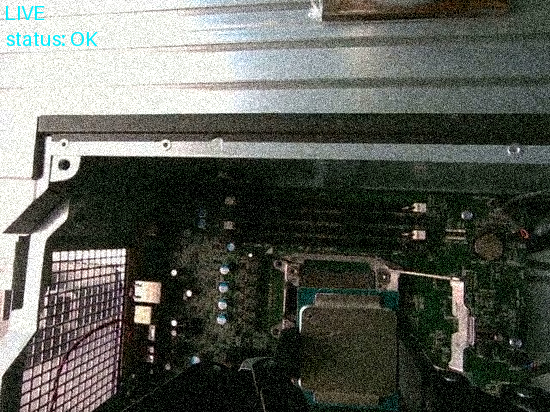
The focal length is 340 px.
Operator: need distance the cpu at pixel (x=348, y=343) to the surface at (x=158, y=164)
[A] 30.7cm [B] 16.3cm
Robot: B
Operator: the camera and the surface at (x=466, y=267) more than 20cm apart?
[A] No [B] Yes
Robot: B
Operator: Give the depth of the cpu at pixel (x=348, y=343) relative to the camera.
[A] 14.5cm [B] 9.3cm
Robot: A
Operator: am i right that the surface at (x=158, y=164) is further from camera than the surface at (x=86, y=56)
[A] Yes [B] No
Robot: B
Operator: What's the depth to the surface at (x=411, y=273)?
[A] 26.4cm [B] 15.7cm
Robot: A
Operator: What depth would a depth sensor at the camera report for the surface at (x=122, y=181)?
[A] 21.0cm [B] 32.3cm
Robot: A
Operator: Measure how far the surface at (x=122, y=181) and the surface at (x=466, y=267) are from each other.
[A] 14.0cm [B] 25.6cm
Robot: B
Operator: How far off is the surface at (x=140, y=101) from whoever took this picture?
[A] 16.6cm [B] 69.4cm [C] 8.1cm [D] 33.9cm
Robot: D
